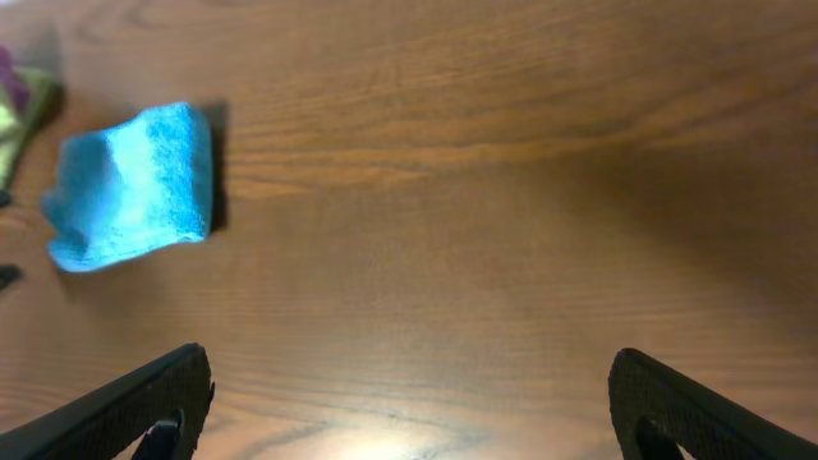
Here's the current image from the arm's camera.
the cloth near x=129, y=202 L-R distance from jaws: Left by 23 cm.
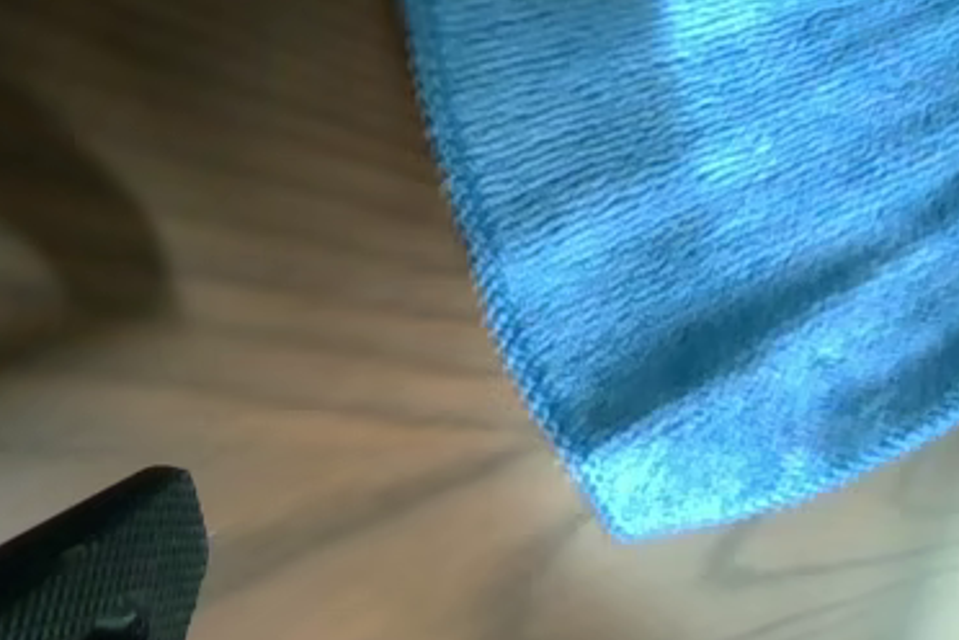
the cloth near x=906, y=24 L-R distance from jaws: Right by 8 cm.
